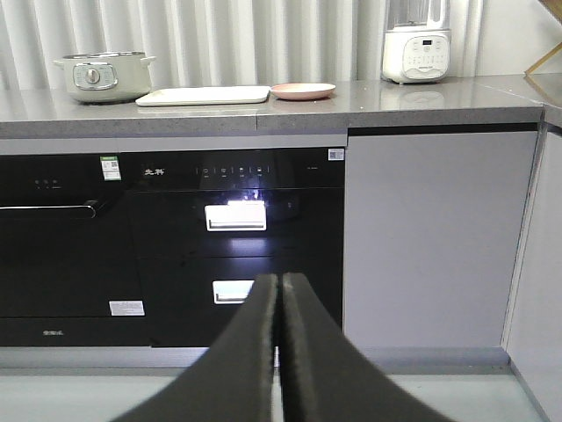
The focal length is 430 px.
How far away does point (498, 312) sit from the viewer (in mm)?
1261

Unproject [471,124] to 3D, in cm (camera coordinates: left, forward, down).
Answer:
(-45.5, 105.4, -17.7)

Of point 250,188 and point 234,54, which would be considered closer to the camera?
point 250,188

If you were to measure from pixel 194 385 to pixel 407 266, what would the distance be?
1.215 metres

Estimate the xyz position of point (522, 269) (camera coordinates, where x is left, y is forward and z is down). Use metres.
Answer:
(-0.639, 1.171, 0.188)

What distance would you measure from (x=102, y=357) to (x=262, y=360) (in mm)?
1508

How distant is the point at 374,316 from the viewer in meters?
1.285

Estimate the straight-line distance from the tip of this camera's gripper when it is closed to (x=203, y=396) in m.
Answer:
0.058

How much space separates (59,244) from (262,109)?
678mm

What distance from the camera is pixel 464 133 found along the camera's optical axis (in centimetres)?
106.3

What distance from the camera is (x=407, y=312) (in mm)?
1275

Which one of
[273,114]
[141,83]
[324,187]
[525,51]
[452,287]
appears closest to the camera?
[273,114]

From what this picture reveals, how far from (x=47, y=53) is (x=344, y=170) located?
50.07 inches

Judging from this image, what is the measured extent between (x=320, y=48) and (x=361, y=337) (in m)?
1.008

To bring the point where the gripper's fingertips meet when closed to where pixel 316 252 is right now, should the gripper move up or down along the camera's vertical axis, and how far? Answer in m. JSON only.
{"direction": "down", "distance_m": 0.121}

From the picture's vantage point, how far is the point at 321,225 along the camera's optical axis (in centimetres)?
118.1

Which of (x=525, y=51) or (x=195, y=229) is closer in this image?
(x=195, y=229)

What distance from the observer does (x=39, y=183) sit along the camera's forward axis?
3.818 feet

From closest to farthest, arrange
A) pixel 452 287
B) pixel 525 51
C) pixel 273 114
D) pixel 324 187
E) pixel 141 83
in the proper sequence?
pixel 273 114, pixel 324 187, pixel 452 287, pixel 141 83, pixel 525 51

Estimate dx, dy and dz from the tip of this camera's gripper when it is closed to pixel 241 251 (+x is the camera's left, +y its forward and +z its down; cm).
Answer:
(10.9, 110.1, 11.7)

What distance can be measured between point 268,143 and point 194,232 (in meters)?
0.328

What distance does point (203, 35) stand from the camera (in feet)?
5.354

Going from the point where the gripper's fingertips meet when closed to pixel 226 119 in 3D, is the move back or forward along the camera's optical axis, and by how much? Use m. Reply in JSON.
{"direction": "forward", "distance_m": 0.945}

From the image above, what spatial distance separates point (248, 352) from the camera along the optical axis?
0.257 feet

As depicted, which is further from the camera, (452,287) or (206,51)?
(206,51)

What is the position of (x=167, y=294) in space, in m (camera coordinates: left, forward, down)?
(0.333, 1.286, 0.280)

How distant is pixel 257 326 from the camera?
88 mm
